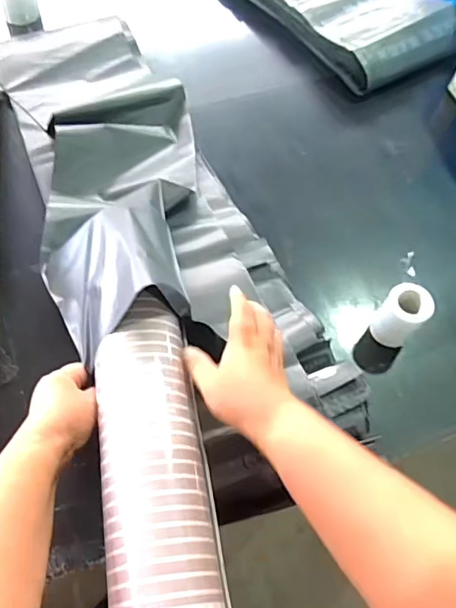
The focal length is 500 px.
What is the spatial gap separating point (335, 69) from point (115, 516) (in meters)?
0.803

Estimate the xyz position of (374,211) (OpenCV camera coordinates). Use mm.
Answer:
(205, -126, 761)

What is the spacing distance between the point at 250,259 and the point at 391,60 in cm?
45.4

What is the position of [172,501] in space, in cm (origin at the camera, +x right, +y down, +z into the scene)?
(-4.8, 17.1, 41.5)

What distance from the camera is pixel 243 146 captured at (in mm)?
788

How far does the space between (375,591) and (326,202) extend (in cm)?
54.6

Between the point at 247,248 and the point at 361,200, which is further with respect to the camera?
the point at 361,200

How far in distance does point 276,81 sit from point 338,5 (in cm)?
18.5

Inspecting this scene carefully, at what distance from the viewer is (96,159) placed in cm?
71.9

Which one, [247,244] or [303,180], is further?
[303,180]

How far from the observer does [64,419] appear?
0.443 meters

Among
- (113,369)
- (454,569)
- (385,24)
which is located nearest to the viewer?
(454,569)

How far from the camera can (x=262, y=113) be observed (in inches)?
32.63

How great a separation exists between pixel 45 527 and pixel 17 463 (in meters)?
0.060

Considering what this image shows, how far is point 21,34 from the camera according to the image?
925 millimetres

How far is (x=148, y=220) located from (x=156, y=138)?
0.234 meters

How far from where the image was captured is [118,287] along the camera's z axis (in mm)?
504

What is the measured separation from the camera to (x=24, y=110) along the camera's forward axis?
0.771 m

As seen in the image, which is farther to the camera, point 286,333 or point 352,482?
point 286,333

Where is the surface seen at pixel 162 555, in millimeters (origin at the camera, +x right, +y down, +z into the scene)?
(-53, 204, 384)

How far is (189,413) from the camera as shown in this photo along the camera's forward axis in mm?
472

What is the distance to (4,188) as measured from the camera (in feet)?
2.485

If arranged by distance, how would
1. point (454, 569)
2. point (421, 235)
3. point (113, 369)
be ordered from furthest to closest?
point (421, 235), point (113, 369), point (454, 569)
